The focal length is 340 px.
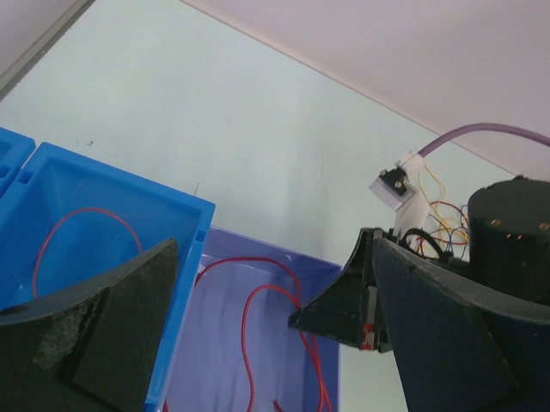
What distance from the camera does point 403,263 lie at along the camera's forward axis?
0.115 meters

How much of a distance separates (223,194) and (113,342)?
0.370m

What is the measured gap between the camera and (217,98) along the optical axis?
538 mm

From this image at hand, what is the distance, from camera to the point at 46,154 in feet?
0.877

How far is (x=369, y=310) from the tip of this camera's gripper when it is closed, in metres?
0.152

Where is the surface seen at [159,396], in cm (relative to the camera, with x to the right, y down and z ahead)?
(-8.1, 12.8, 22.7)

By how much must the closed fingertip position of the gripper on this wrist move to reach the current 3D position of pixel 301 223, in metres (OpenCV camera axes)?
(0.036, 0.004, 0.341)

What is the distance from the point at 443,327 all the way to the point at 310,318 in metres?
0.240

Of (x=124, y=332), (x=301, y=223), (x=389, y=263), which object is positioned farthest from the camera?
(x=301, y=223)

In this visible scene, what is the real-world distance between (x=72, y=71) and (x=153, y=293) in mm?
452

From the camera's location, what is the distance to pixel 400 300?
11.7 cm

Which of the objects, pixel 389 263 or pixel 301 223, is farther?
pixel 301 223

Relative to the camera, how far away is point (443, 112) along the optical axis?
0.782 meters

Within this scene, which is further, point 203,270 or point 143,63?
point 143,63

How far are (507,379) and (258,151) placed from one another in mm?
479

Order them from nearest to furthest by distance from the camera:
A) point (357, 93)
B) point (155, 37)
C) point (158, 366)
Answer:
point (158, 366) → point (155, 37) → point (357, 93)

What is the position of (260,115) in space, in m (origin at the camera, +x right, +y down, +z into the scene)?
(-0.029, -0.156, 0.562)

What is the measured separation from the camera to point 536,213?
192 mm

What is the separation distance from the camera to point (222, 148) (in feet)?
1.620

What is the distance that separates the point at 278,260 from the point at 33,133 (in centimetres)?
31.8

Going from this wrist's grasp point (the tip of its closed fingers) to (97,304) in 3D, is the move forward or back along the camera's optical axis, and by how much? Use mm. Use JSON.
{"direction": "back", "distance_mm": 65}

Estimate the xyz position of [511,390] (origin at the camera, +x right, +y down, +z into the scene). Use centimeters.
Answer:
(4.6, 3.6, 6.6)

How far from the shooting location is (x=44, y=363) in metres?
0.065

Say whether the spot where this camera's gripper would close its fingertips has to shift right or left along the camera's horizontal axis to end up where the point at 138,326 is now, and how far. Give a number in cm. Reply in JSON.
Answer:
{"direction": "left", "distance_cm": 4.4}

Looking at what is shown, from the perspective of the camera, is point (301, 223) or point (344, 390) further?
point (301, 223)

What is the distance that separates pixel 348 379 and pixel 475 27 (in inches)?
25.81

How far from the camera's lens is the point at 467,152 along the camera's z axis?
0.821 meters
